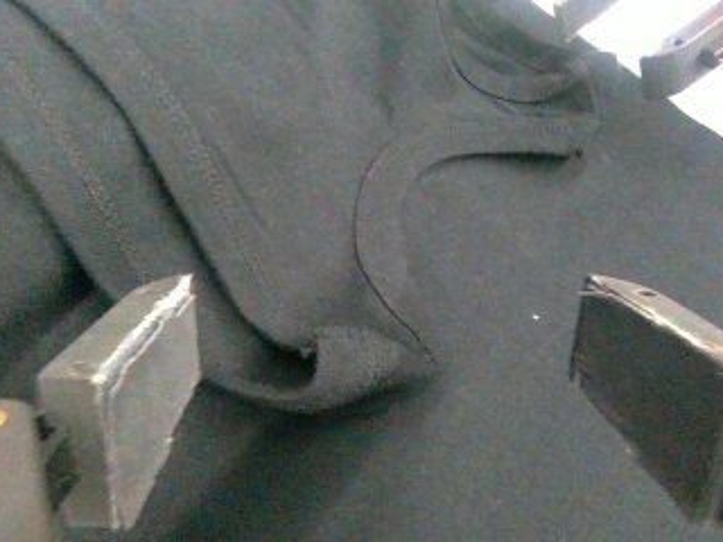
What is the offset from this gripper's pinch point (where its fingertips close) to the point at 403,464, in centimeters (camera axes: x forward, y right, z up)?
(2.6, 0.6, -4.8)

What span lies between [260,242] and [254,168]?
0.026 m

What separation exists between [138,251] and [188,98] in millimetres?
50

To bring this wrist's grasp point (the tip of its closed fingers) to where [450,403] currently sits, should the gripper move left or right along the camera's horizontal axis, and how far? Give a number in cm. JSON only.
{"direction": "right", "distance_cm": 2.2}

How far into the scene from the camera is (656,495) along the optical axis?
0.164 meters

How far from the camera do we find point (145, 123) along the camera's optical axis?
5.33 inches

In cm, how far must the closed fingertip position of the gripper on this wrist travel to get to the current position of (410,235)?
7.3

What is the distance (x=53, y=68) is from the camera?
125 mm

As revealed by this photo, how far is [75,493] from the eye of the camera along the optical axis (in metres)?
0.063

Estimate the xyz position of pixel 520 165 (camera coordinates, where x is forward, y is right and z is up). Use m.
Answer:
(0.223, 0.071, 0.047)

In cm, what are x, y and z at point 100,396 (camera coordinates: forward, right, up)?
(6.0, -3.3, -1.6)

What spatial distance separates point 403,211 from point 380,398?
7.4 centimetres

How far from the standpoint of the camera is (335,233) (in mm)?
172

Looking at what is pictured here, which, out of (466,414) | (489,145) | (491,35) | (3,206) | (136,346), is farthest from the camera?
(491,35)

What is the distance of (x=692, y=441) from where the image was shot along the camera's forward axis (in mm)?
70

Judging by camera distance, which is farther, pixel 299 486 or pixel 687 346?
pixel 299 486

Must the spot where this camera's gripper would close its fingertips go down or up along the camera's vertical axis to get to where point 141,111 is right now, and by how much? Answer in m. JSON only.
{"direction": "up", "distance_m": 0.052}

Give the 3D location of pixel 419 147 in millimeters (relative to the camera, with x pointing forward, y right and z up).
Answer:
(208, 24, 52)

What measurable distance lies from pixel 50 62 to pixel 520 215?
0.172 m

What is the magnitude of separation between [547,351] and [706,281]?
0.328 feet

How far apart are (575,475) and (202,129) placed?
0.160 m

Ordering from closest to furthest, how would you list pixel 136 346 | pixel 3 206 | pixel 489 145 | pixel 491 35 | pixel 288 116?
pixel 136 346
pixel 3 206
pixel 288 116
pixel 489 145
pixel 491 35

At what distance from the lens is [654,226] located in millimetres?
229

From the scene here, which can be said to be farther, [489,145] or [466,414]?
[489,145]

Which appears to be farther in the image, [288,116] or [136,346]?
[288,116]

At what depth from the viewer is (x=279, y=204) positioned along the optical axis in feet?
0.552

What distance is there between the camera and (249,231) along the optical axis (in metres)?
0.157
